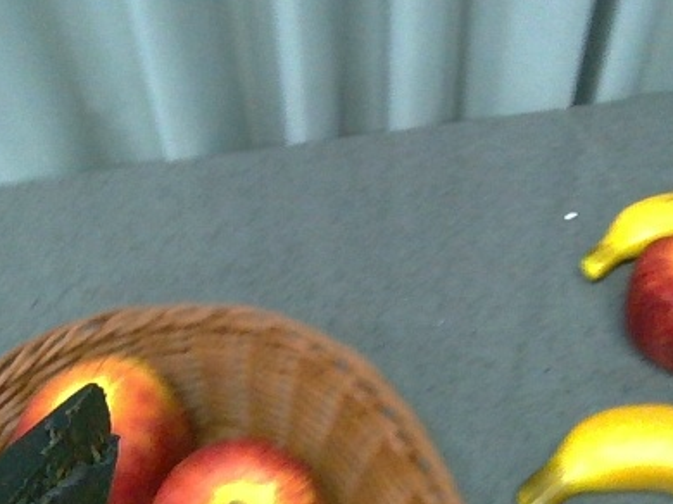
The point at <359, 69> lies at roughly 21.8in from the camera.
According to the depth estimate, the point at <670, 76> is 23.9in from the camera.
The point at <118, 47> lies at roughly 20.0in from the camera.
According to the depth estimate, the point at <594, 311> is 16.5in from the camera.
